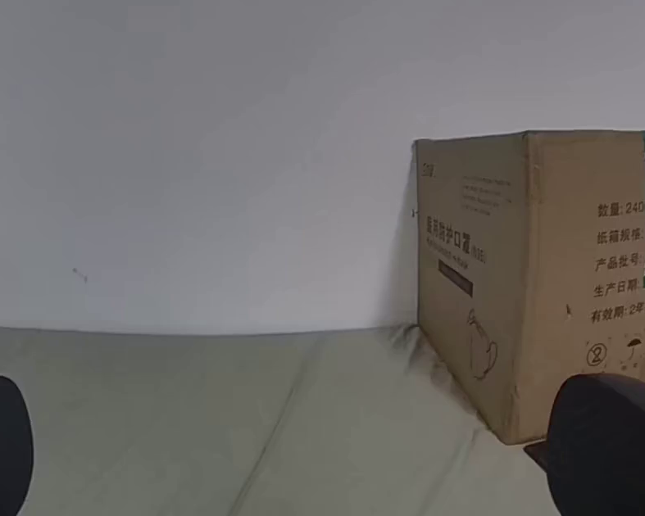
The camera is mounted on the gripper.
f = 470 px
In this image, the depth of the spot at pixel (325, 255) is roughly 48.6 inches.
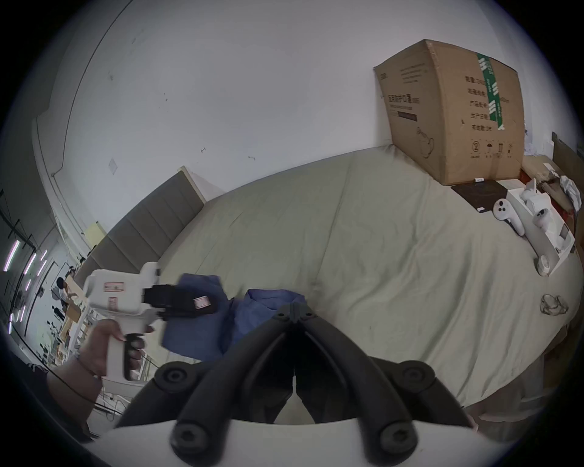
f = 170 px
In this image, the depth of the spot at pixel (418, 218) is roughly 15.1 inches.
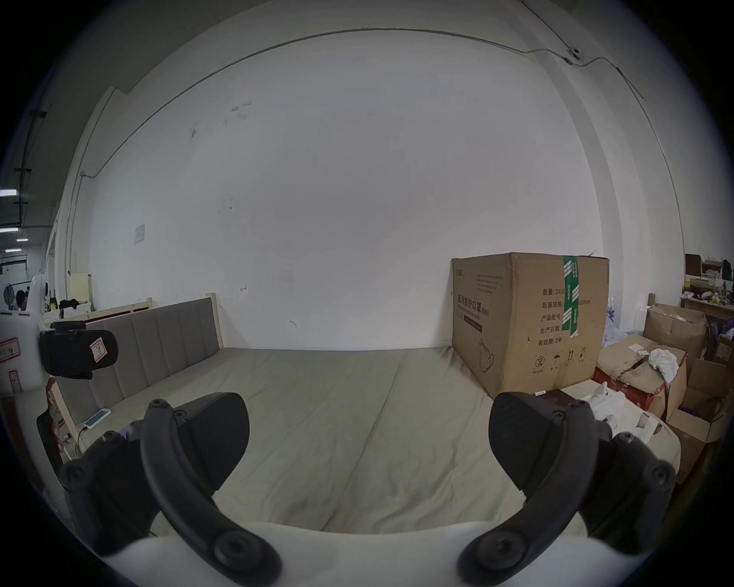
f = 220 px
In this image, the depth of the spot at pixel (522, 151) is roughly 39.3 inches.
